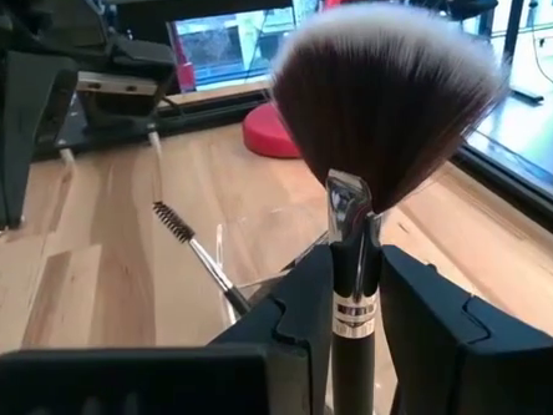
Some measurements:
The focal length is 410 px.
From the camera's perspective, is 'to the left of the silver ferrule at (203, 254)' a wrong description of where the thin dark makeup brush handle at (353, 352) is? Format: JSON
Answer:
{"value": "yes"}
Passing an item from the spot of the thin dark makeup brush handle at (353, 352) to the spot of the silver ferrule at (203, 254), which image direction does it move: right or left? Format: JSON
Answer:
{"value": "left"}
If a point cloud filter discards everything beyond a cutoff distance, which of the thin dark makeup brush handle at (353, 352) or the silver ferrule at (203, 254) could survive while the other is cut? Format: JSON
Answer:
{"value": "the thin dark makeup brush handle"}
After exchanging the positions of the small silver-ferruled brush at (222, 279) and the thin dark makeup brush handle at (353, 352), would the camera see the thin dark makeup brush handle at (353, 352) as the more distant of the two? Format: JSON
Answer:
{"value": "yes"}
